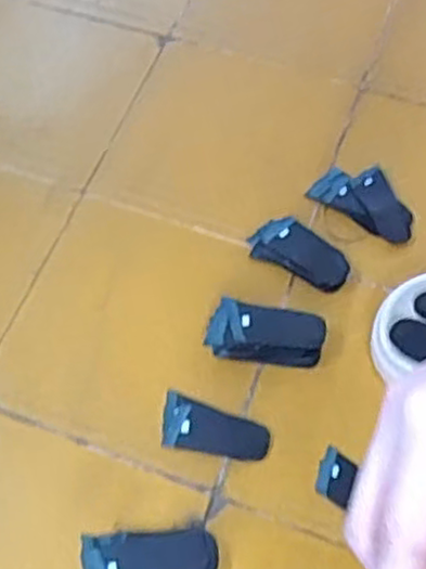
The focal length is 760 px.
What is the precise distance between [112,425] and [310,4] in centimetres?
47.1

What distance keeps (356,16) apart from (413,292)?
0.330m

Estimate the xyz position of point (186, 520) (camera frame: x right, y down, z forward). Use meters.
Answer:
(-0.018, 0.163, 0.539)

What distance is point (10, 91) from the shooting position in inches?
28.27

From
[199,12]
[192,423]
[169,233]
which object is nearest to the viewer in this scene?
[192,423]

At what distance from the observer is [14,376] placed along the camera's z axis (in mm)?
585

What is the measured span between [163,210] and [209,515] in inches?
9.99

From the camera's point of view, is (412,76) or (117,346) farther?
(412,76)

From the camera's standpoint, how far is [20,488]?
1.808ft

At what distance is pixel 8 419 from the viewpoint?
571 millimetres

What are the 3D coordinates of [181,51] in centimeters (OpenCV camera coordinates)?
(-3.1, -22.9, 72.8)

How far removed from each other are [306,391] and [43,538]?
0.701 ft

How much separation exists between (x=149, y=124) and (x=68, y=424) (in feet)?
0.938

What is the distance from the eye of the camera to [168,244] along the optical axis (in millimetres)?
640

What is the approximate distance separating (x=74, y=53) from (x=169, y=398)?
1.213ft

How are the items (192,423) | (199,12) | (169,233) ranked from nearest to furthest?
(192,423) < (169,233) < (199,12)

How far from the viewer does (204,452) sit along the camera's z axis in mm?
558

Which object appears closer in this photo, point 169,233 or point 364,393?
point 364,393

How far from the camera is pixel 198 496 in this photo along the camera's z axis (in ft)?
1.788

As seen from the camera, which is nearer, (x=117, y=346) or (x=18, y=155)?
(x=117, y=346)

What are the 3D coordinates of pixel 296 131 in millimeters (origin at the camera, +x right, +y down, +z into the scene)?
(77, -142, 690)

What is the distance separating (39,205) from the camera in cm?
66.1

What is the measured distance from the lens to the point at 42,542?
0.535m
